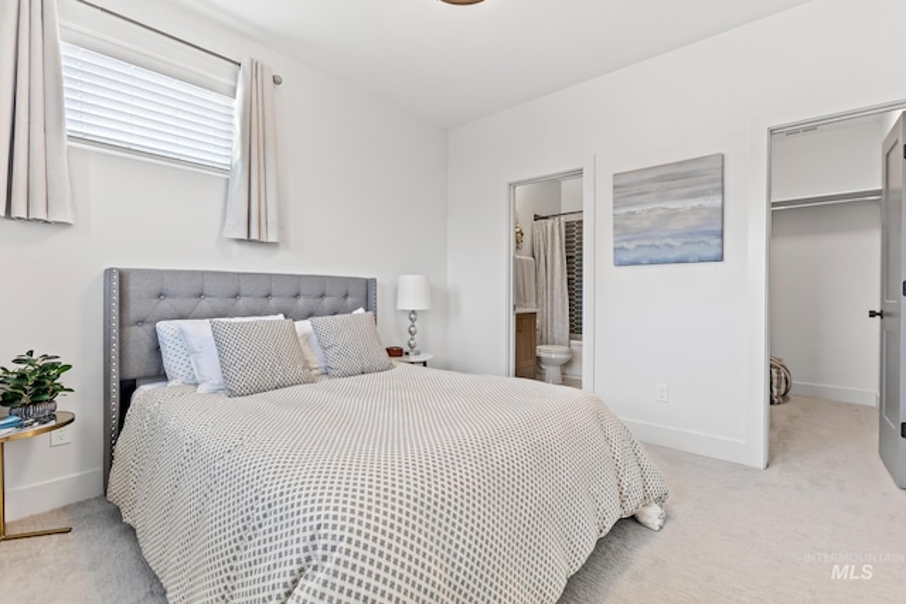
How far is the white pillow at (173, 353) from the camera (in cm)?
226.0
